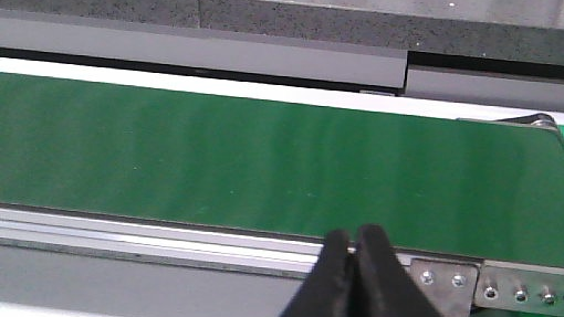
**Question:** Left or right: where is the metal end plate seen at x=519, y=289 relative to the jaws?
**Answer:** Right, that's it.

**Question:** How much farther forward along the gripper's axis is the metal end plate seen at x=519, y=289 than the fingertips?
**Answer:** Roughly 13 centimeters ahead of the tips.

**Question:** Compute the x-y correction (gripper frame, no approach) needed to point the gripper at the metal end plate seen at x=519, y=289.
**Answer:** It's 8 centimeters right and 10 centimeters down in the gripper's frame.

